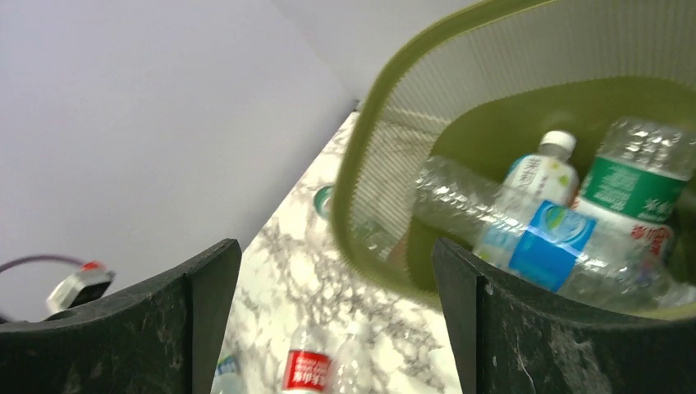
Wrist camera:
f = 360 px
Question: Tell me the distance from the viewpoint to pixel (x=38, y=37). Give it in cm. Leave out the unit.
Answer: 55.0

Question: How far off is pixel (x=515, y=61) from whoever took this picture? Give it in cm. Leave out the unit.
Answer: 31.9

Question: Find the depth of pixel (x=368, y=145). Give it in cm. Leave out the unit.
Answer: 28.8

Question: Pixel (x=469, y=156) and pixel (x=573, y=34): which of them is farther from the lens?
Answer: pixel (x=469, y=156)

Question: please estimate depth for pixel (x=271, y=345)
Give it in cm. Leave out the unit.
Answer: 64.1

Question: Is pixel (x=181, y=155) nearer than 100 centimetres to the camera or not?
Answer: Yes

